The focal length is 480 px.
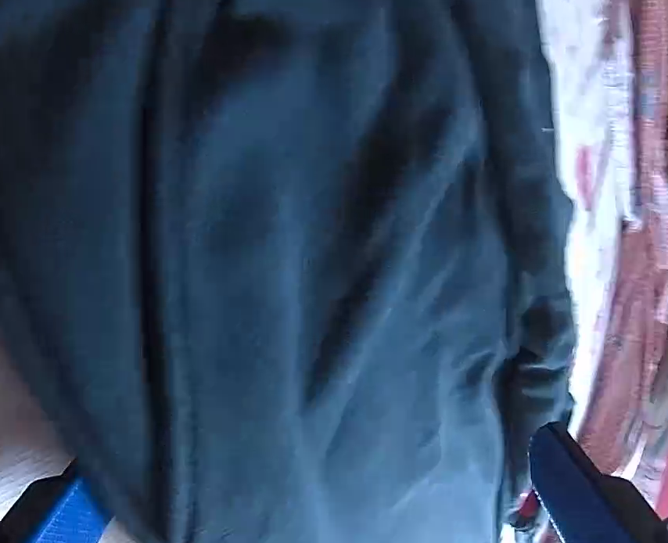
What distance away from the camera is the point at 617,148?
30.57 inches

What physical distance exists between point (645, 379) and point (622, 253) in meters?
0.330

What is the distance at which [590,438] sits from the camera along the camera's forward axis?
83.3 centimetres

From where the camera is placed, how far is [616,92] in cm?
69.2

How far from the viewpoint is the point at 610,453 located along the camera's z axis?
2.730 feet

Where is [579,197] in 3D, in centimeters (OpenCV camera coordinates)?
(26.3, -8.2, 46.9)

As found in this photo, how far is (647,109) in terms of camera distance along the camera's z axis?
87.1cm

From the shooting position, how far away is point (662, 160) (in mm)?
1119

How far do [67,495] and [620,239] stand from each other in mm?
1089

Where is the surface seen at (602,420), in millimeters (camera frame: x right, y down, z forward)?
(555, 298, 848)

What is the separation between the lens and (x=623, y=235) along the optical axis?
3.035ft

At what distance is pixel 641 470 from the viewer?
4.452 feet

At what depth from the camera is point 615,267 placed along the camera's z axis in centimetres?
90.6

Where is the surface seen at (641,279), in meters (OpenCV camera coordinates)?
(0.715, 0.009, 0.963)
